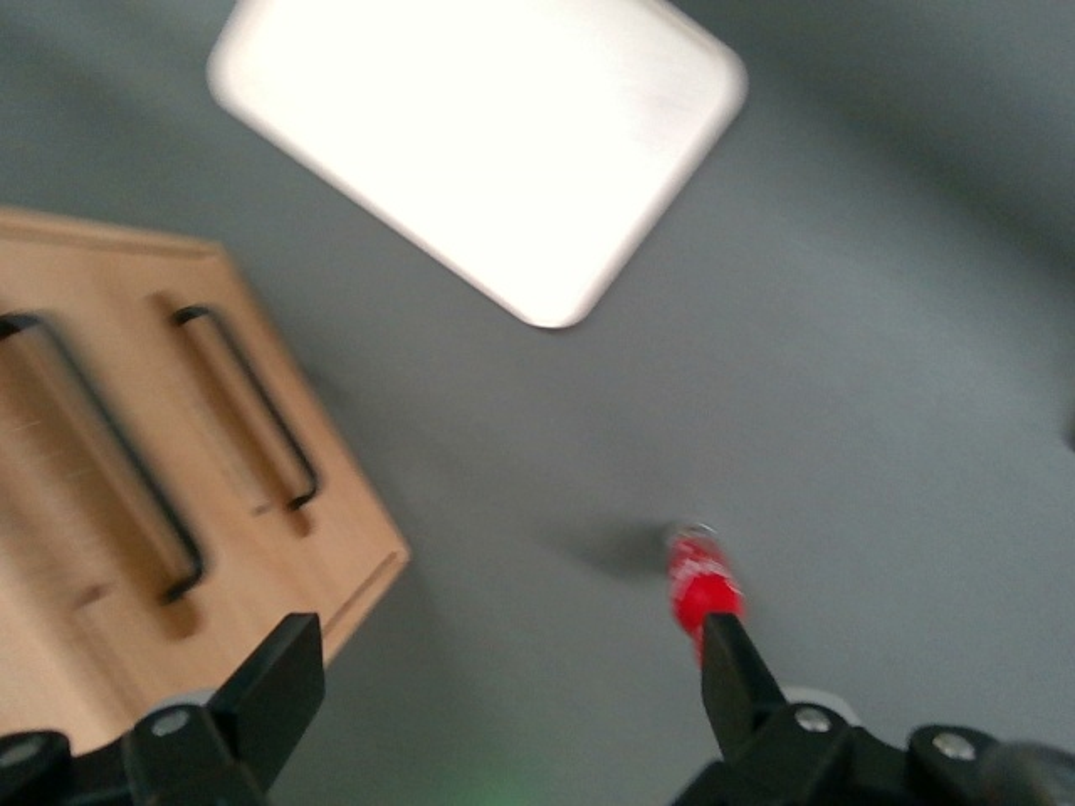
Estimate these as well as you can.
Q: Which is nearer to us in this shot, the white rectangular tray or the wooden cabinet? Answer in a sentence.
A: That's the wooden cabinet.
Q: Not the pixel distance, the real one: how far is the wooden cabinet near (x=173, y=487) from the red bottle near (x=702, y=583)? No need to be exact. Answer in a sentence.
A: It's about 371 mm.
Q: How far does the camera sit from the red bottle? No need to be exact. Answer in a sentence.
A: It's 492 mm away.
